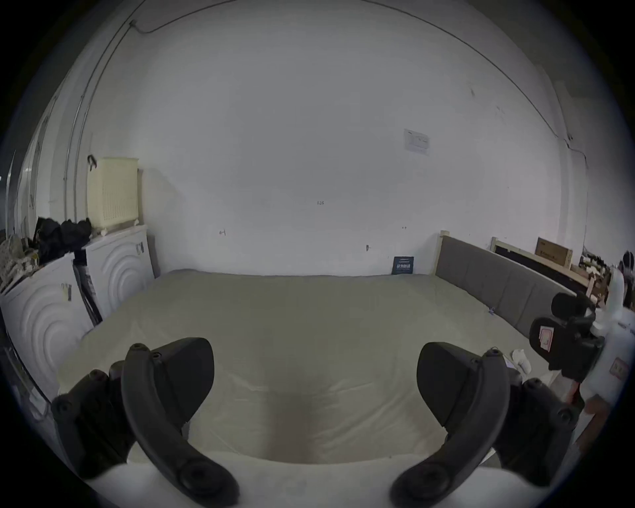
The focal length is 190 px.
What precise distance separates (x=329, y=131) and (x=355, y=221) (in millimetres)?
615

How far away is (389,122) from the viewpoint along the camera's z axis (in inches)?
40.05

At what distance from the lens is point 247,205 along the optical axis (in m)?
1.107

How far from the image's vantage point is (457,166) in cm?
114.5

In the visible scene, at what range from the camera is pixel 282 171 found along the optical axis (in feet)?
3.500

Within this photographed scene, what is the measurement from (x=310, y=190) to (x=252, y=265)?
623mm

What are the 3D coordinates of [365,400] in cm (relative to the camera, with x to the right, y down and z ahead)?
(12.8, 38.9, 39.2)

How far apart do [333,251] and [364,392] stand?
3.016ft

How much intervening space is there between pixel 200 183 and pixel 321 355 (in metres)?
1.217

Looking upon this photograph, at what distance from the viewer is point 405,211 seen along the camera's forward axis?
1215 mm

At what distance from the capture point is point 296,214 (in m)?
1.154

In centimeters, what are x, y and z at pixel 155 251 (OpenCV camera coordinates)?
(-127.8, -2.7, 111.3)

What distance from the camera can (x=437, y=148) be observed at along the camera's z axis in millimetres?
1092

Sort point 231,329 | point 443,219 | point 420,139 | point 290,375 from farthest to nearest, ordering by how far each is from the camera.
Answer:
point 443,219
point 420,139
point 231,329
point 290,375

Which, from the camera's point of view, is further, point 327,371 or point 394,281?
point 394,281

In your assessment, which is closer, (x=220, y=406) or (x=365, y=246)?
(x=220, y=406)

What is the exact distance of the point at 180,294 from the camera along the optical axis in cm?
81.0

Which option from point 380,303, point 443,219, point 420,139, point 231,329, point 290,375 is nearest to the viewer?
point 290,375

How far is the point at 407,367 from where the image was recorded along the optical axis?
49.3cm

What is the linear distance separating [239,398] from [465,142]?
2.113 metres

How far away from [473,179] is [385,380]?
5.624 feet

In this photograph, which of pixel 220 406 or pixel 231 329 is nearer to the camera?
pixel 220 406

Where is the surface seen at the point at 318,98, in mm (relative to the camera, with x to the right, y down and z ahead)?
(3, -1010, 936)
